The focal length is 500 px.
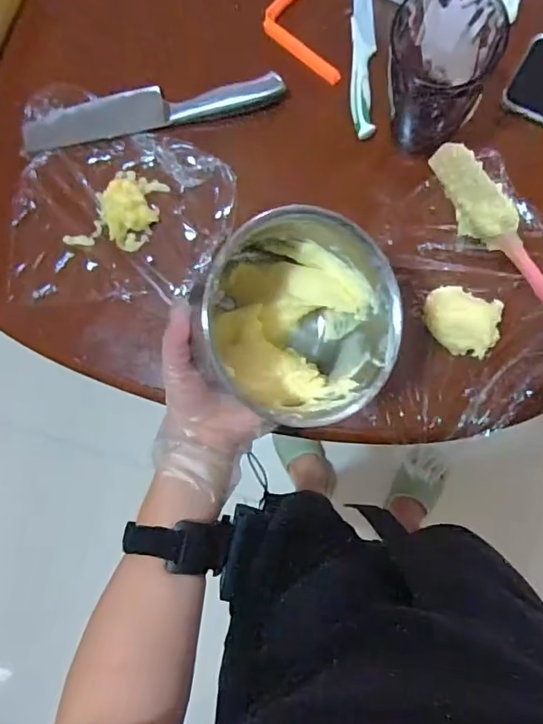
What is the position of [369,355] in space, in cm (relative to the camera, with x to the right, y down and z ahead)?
(6.9, -0.4, 35.2)

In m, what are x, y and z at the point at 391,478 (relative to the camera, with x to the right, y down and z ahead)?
(0.285, 0.279, 1.179)

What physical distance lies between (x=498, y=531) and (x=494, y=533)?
1.0 centimetres

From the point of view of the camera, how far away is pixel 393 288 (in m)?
0.34

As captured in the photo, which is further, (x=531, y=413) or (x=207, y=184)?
(x=207, y=184)

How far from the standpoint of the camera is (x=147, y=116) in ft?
1.77

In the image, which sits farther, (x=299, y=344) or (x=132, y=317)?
(x=132, y=317)

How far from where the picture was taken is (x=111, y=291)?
54.7 cm

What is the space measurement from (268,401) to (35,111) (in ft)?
1.52

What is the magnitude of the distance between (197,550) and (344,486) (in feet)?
2.88

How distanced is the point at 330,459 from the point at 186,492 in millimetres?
862

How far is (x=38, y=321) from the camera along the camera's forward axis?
1.791 ft

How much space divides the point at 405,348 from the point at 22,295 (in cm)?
41.3

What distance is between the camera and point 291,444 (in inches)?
47.65

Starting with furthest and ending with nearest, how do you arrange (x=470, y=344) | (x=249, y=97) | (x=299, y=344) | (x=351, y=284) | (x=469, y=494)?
1. (x=469, y=494)
2. (x=249, y=97)
3. (x=470, y=344)
4. (x=299, y=344)
5. (x=351, y=284)

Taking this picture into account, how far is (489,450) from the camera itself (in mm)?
1132

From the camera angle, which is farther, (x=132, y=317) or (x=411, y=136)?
(x=132, y=317)

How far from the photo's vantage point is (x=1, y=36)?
0.56 metres

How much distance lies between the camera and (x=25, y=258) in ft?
1.84

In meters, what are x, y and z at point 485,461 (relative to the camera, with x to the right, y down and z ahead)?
(0.494, 0.231, 1.137)

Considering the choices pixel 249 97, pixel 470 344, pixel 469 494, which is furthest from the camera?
pixel 469 494

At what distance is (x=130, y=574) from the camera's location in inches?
13.60

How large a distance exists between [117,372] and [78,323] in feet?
0.22
